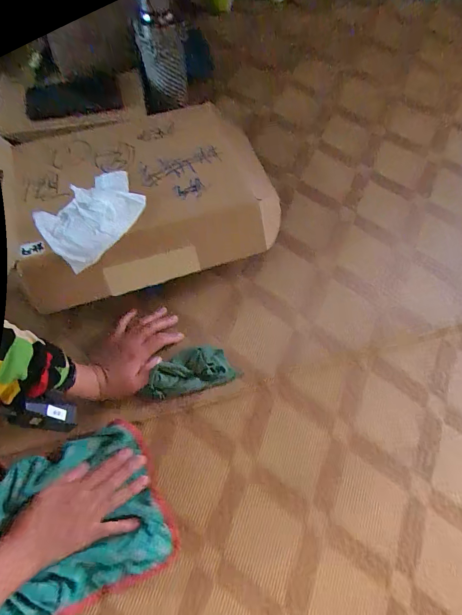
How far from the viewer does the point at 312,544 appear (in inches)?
17.86

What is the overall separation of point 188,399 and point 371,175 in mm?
579

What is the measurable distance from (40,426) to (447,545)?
0.536m

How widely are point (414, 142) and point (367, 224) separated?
0.209m

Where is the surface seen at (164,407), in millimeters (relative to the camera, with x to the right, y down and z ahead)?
(-96, 146, 506)

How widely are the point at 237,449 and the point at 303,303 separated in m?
0.256

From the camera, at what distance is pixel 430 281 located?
1.952 ft

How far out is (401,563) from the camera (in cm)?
44.8

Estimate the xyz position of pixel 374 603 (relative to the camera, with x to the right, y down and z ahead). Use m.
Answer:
(0.180, 0.371, 0.434)

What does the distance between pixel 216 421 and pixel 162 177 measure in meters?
0.392

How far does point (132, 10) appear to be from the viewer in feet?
2.105

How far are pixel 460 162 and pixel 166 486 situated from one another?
79.6 centimetres

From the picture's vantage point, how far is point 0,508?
44.0cm

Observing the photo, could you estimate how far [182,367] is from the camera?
0.519 meters

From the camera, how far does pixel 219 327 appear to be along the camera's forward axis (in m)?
0.578

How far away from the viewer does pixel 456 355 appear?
0.546 metres

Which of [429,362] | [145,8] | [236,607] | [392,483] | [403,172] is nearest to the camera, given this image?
[236,607]

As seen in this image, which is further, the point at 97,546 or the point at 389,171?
the point at 389,171

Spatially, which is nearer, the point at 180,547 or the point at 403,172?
the point at 180,547

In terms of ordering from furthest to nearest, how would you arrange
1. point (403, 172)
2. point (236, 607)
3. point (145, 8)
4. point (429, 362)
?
point (403, 172) → point (145, 8) → point (429, 362) → point (236, 607)

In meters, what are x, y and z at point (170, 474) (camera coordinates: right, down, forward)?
(-0.085, 0.233, 0.484)

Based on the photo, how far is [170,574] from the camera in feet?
1.438
